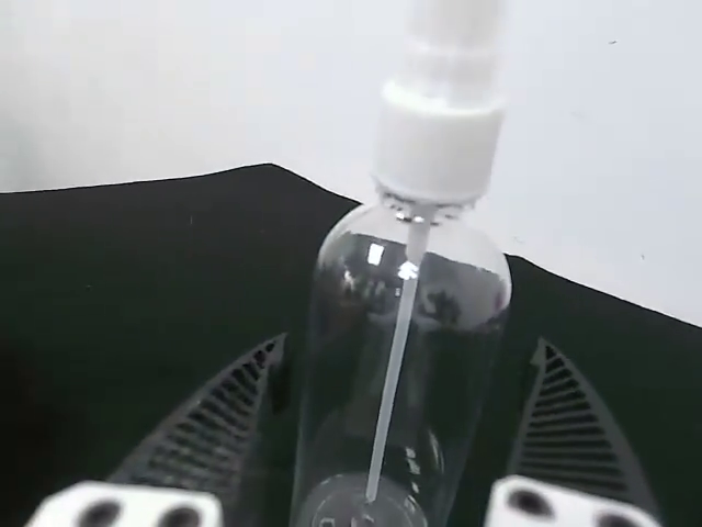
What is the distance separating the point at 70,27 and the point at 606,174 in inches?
27.23

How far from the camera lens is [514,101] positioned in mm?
372

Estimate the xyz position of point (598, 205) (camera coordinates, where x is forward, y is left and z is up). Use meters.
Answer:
(0.359, -0.183, 0.037)

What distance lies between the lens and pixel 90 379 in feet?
0.622

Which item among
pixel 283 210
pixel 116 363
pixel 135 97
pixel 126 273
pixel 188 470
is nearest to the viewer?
pixel 188 470

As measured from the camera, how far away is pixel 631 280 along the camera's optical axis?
359 mm

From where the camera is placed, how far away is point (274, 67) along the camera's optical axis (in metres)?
0.491

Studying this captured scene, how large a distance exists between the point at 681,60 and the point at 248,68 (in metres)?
0.375

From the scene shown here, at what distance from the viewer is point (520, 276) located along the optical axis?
0.343 metres

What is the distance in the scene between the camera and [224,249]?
307mm

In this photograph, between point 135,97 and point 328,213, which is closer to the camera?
point 328,213

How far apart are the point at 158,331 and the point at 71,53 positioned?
64.5cm

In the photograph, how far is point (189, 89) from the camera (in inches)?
22.61

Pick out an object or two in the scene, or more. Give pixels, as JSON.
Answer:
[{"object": "bottle", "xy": [400, 329]}]

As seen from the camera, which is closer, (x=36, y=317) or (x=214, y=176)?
(x=36, y=317)

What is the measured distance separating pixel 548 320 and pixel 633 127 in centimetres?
14.9

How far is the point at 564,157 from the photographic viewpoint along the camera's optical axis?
1.194ft

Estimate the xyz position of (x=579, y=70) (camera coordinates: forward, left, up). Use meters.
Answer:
(0.341, -0.161, 0.127)
